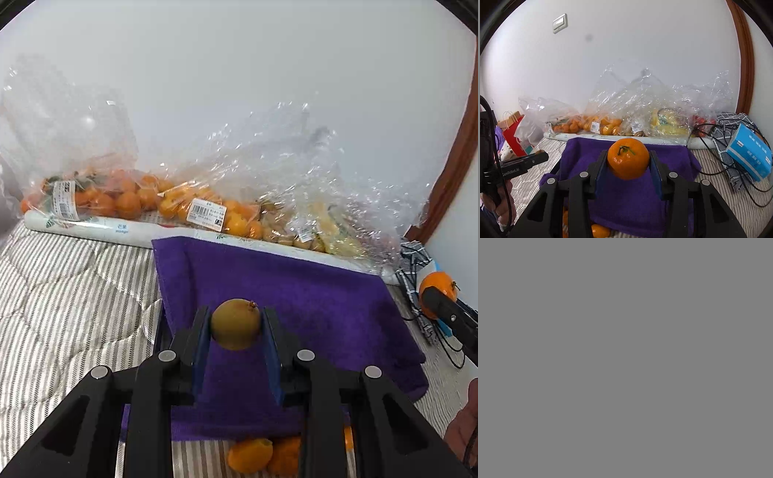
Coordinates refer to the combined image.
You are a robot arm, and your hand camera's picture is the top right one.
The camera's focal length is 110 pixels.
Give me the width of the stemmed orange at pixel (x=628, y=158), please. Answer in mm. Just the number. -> 39
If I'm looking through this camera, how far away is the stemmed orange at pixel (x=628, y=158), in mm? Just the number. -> 95
